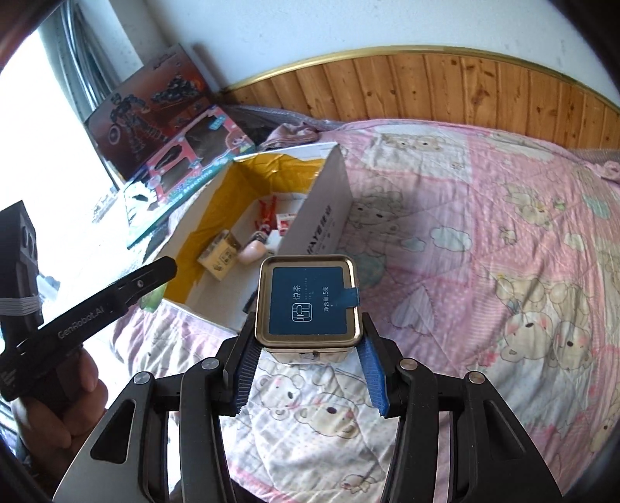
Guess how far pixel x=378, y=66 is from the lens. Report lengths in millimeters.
443
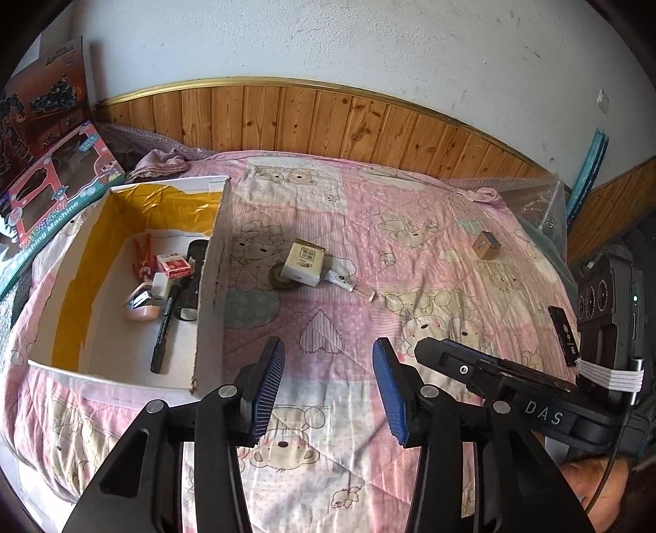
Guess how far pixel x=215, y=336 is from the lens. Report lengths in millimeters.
252
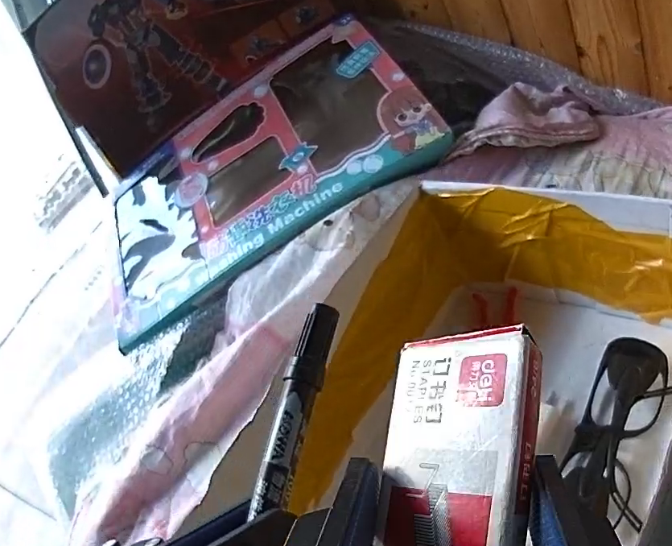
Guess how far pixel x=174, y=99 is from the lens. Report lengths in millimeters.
713
